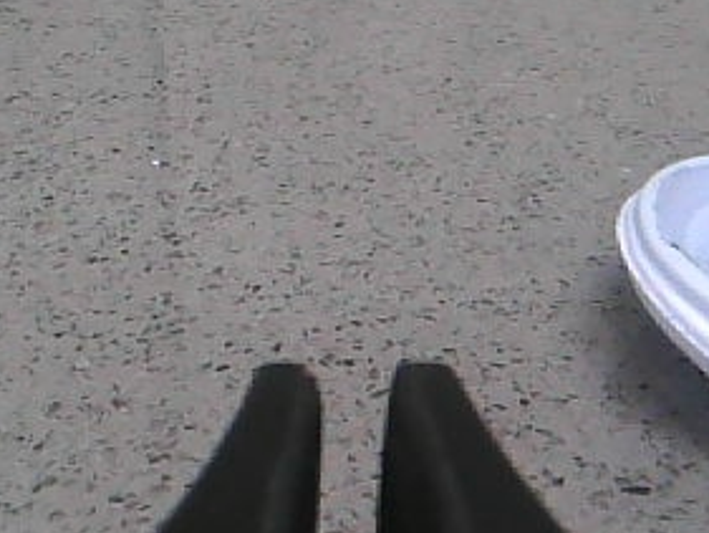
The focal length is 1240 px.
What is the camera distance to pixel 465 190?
321 millimetres

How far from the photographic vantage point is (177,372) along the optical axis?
10.05 inches

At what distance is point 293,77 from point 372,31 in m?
0.046

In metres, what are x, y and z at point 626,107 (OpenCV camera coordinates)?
(0.081, -0.047, 0.367)

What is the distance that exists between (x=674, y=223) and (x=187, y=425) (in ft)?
0.345

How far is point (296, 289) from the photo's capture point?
281 mm

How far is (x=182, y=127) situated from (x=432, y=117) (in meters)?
0.072

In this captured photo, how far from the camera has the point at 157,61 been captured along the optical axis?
0.384m

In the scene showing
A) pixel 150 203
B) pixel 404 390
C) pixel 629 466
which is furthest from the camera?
pixel 150 203

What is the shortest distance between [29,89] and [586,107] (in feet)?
0.541

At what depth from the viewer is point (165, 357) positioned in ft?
0.850

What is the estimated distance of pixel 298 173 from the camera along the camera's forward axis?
0.327 meters

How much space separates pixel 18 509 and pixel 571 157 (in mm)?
179

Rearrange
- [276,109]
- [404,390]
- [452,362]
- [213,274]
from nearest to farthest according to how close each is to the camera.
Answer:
[404,390]
[452,362]
[213,274]
[276,109]

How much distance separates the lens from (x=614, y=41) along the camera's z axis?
41.0 centimetres

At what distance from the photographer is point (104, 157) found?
1.081 ft

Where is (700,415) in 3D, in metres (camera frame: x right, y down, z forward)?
(0.068, 0.029, 0.250)

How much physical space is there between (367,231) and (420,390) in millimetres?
196

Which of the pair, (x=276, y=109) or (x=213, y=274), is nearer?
(x=213, y=274)

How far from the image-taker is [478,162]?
13.15 inches

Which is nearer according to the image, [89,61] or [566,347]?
[566,347]

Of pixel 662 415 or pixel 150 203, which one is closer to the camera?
pixel 662 415

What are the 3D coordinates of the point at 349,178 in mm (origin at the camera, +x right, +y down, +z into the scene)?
(-1, -23, 325)
